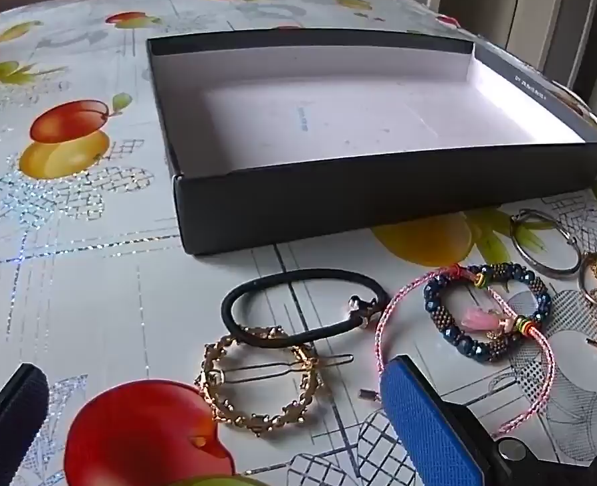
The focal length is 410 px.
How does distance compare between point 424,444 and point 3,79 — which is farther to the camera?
point 3,79

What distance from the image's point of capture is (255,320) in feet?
0.48

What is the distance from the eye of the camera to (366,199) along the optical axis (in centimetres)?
17.4

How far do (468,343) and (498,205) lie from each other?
107 millimetres

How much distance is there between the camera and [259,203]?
0.15 meters

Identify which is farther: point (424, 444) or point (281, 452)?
point (281, 452)

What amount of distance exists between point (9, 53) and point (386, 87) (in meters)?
0.39

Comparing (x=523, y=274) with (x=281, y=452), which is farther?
(x=523, y=274)

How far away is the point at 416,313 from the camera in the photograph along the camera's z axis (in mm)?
159

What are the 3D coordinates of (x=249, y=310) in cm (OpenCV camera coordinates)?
(-1.8, 2.5, 15.0)

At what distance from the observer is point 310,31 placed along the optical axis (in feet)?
0.91

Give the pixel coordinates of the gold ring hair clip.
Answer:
[260,383]

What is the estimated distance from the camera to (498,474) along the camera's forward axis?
67 mm

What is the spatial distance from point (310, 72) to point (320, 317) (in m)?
0.21

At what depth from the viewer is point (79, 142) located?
21.8 cm

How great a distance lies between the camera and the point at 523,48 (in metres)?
1.95

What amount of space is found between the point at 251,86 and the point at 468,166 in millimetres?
164

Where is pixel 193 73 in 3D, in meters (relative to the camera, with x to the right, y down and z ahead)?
(-0.069, -0.119, 0.264)
